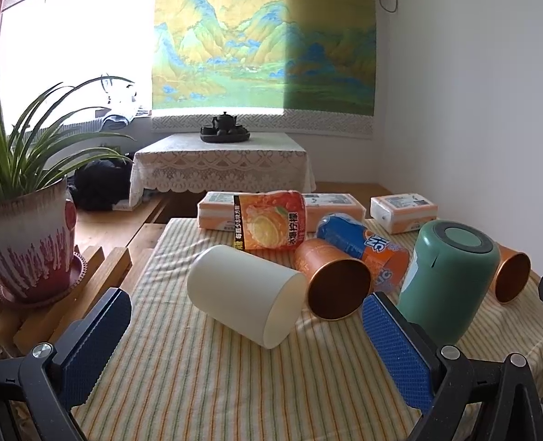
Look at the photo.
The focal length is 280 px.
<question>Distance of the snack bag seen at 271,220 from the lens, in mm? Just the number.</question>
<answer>368</answer>
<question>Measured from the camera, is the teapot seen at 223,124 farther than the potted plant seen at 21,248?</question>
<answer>yep</answer>
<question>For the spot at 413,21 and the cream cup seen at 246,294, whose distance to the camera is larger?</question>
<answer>spot at 413,21</answer>
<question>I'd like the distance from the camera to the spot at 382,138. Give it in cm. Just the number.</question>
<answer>181.8</answer>
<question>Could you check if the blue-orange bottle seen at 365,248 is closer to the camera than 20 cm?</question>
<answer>nope</answer>
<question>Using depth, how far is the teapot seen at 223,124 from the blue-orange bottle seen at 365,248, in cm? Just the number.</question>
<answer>113.4</answer>
